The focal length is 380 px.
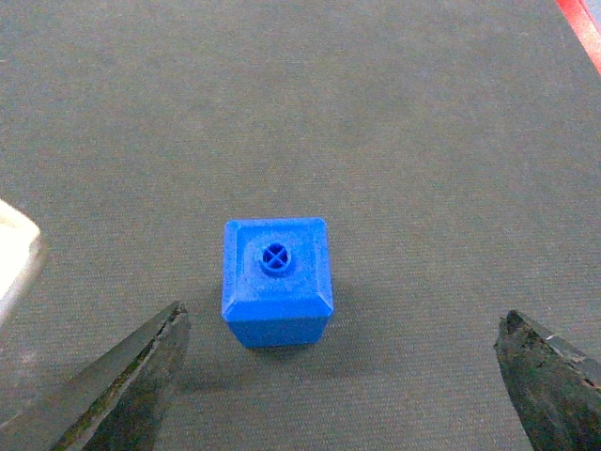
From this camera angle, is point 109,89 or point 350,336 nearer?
point 350,336

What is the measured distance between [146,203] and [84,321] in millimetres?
80

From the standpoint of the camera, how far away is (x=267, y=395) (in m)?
0.192

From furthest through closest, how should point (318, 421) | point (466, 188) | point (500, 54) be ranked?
point (500, 54) → point (466, 188) → point (318, 421)

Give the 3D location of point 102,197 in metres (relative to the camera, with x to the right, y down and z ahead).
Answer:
(-0.134, -0.023, 0.243)

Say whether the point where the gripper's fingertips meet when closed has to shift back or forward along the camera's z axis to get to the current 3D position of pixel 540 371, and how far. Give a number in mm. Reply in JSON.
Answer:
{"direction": "back", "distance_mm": 20}

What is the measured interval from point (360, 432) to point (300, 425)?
0.098 ft

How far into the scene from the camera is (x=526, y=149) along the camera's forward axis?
0.924ft

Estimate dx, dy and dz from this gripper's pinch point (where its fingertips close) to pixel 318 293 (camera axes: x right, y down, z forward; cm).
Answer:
(-0.5, 0.1, 4.7)

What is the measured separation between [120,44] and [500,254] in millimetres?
338

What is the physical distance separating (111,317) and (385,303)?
156mm

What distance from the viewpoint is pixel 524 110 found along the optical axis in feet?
0.991

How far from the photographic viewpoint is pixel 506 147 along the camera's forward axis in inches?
11.08

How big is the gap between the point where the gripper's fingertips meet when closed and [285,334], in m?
0.085

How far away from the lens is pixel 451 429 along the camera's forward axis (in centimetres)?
19.0

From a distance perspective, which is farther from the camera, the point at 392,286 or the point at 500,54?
the point at 500,54

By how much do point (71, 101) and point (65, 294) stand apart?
0.512ft

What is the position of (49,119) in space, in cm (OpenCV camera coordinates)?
(-18.9, -8.3, 27.2)

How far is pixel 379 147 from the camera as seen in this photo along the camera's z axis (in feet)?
0.904

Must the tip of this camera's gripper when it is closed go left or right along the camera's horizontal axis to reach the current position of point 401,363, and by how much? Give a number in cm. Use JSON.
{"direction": "right", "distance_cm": 4.2}

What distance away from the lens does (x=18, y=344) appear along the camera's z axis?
20.0 cm

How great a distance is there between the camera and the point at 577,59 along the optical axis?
33.6 cm

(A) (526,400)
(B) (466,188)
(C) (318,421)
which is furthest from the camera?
(B) (466,188)

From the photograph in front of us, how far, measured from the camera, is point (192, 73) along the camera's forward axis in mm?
302

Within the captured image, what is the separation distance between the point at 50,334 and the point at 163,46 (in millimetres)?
242

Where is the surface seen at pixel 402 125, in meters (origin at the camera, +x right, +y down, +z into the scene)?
(0.072, -0.082, 0.287)
